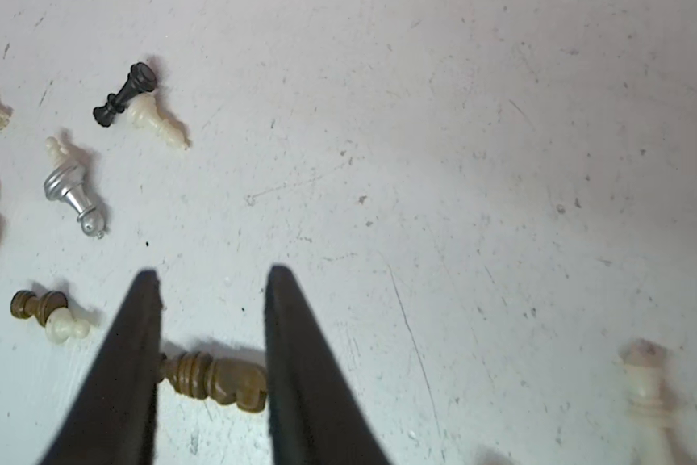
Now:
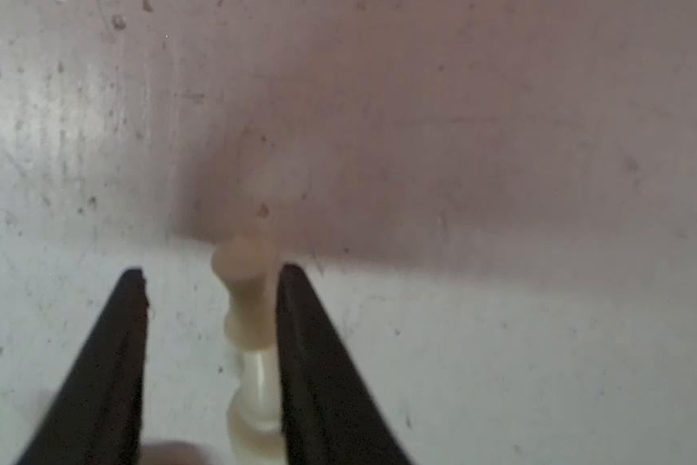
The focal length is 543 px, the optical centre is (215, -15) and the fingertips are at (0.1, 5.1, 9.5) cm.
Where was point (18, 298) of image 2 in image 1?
[476, 364]
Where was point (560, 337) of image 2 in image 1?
out of view
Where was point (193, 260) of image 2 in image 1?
[599, 373]
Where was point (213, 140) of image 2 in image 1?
[615, 291]
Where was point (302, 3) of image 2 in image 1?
[673, 222]
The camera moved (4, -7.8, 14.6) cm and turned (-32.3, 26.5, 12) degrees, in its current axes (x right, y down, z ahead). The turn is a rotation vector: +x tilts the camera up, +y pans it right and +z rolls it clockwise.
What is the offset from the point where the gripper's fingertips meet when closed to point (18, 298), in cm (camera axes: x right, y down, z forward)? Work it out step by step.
In image 1: (476, 364)
Lens distortion: small
Corrected for the turn = (476, 364) rotated by (32.3, -26.5, -12) degrees = (212, -31)
Shift in y = -31 − 298 = -329 px
Pixels from centre = -31 − (-15) = -16 px
Depth = (focal length × move down − pixels from centre × move ahead) ÷ shift = (543 × (-7.8) − (-16) × 14.6) ÷ (-329) = (-4235.4 − (-233.6)) ÷ (-329) = -4001.8 ÷ (-329) = 12.2 cm
Right of the camera ≈ -4.4 cm
Down from the camera ≈ 6.6 cm
From the fingertips = (right, down, depth) − fingertips = (-4.4, 6.6, 12.2) − (0.1, 5.1, 9.5) = (-4.5, 1.5, 2.7) cm
Between the fingers? no
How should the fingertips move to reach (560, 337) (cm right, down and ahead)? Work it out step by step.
In image 1: out of view, so can't triangulate
Depth by eye ≈ 11.4 cm
Right of the camera ≈ 7.3 cm
Down from the camera ≈ 6.9 cm
From the fingertips = (right, down, depth) − fingertips = (7.3, 6.9, 11.4) − (0.1, 5.1, 9.5) = (7.2, 1.8, 1.9) cm
Between the fingers? no
